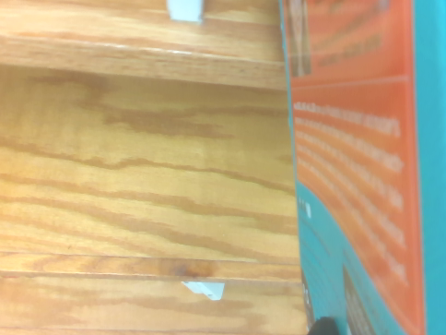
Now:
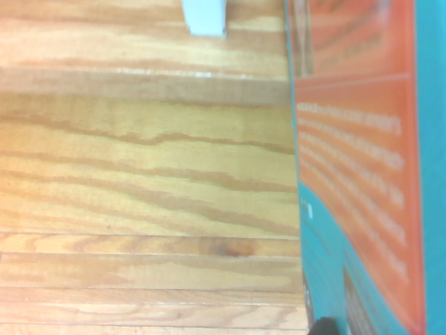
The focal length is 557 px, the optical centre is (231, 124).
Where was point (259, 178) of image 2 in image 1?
[219, 203]
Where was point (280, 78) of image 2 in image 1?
[247, 59]
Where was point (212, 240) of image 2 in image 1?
[172, 261]
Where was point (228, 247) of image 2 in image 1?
[187, 269]
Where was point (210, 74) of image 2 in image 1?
[186, 52]
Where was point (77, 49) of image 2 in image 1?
[72, 26]
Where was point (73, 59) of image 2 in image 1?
[67, 34]
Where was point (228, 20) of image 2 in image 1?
[204, 11]
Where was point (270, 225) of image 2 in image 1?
[228, 248]
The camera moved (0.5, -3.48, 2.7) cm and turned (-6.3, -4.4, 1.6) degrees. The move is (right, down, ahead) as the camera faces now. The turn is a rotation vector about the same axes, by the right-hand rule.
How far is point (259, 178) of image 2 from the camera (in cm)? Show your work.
Same point in image 1: (219, 203)
Lens distortion: small
Without the rotation = (219, 203) rotated by (6.3, 4.4, -1.6) degrees = (263, 141)
Disparity in y = 141 - 178 = -37 px
Pixels from centre = 141 - 124 = 17 px
Depth = (focal length · move down - pixels from centre · move ahead) / disparity = (557 · (-3.48) - 17 · 2.7) / (-37) = (-1938.36 - 45.9) / (-37) = -1984.26 / (-37) = 53.6 cm
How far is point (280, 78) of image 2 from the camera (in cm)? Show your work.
Same point in image 1: (247, 59)
Lens distortion: small
Without the rotation = (247, 59) rotated by (6.3, 4.4, -1.6) degrees = (288, -6)
Disparity in y = -6 - 78 = -84 px
Pixels from centre = -6 - 124 = -130 px
Depth = (focal length · move down - pixels from centre · move ahead) / disparity = (557 · (-3.48) - (-130) · 2.7) / (-84) = (-1938.36 - (-351)) / (-84) = -1587.36 / (-84) = 18.9 cm
